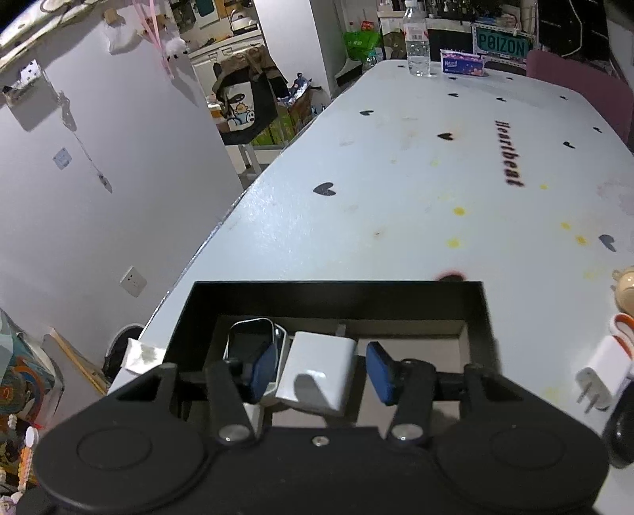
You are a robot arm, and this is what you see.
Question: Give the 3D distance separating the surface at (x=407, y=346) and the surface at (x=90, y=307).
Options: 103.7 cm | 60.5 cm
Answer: 103.7 cm

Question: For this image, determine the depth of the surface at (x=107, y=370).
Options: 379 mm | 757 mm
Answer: 757 mm

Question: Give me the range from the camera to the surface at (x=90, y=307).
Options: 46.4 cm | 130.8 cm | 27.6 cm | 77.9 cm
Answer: 77.9 cm

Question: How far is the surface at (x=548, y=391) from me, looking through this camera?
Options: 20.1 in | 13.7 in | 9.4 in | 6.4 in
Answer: 6.4 in

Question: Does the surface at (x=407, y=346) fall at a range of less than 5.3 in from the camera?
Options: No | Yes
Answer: No

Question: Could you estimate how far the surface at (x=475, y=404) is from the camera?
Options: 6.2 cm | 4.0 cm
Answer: 6.2 cm

